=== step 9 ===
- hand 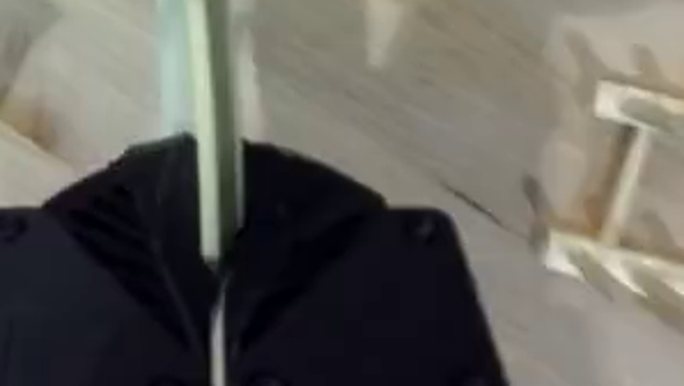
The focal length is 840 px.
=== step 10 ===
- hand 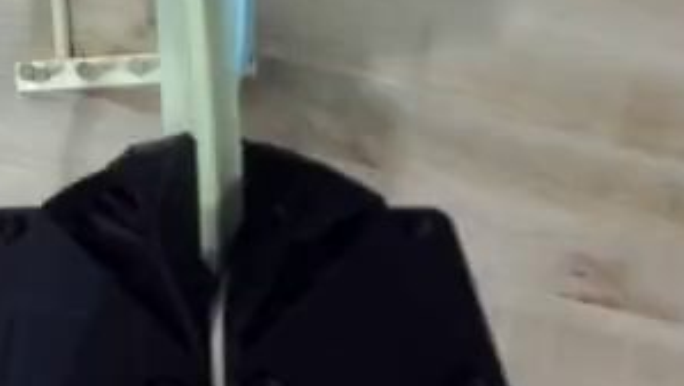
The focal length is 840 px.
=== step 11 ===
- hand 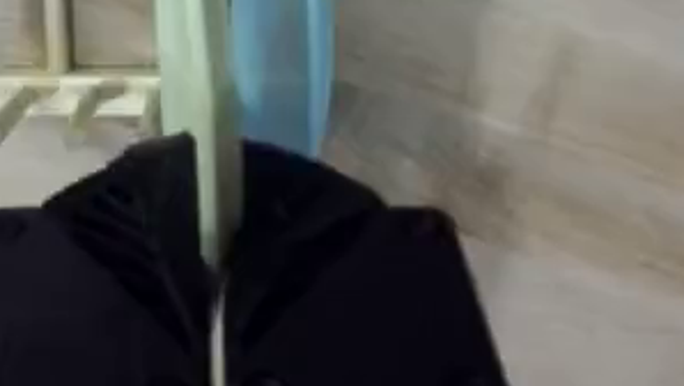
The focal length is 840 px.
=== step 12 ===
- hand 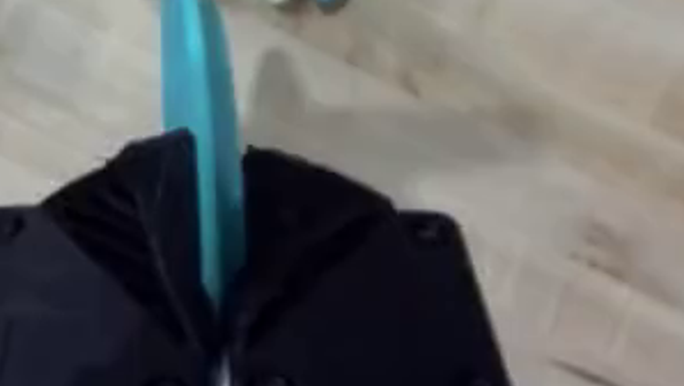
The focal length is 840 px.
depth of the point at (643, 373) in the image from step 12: 544mm
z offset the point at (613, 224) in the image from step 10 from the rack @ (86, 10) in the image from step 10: 80mm
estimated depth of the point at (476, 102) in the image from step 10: 479mm
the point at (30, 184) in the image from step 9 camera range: 392mm
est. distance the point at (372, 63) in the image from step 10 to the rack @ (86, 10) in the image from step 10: 158mm
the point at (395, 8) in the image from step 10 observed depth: 463mm
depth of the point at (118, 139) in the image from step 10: 438mm
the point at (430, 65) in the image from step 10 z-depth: 471mm
